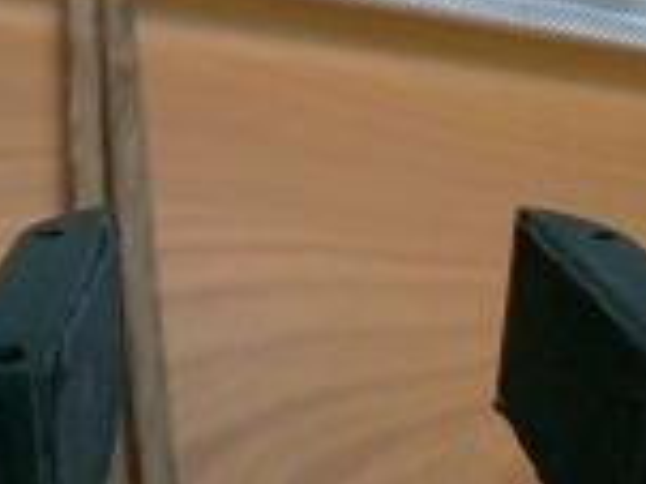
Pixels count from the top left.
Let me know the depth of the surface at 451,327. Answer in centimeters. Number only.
19.2

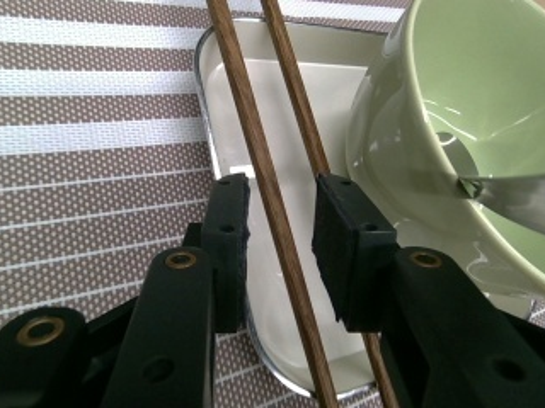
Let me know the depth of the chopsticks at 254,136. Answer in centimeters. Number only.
12.2

